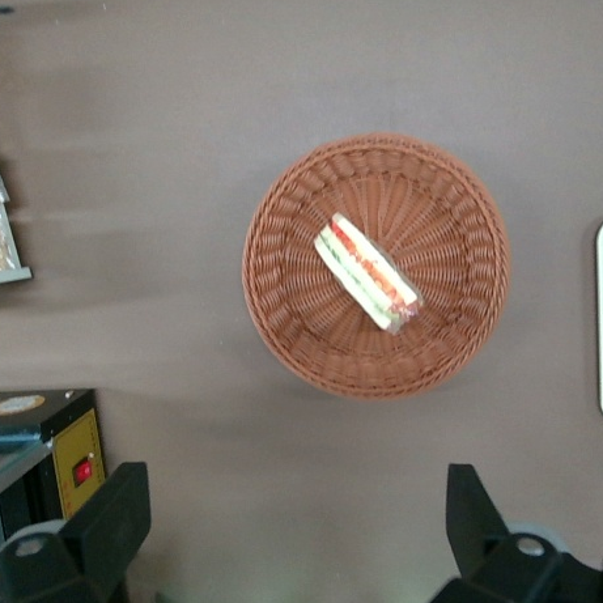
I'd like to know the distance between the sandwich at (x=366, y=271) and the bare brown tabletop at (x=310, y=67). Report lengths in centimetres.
Around 24.9 centimetres.
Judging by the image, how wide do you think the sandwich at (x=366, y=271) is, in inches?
I'd estimate 2.0 inches.
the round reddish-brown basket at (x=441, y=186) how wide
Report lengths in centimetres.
29.0 centimetres wide.
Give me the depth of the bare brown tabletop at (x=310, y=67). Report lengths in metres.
Close to 0.571 metres.
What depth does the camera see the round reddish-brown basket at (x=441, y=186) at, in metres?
Estimated at 0.559 metres.
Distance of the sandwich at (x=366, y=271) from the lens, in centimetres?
About 51.7 centimetres from the camera.
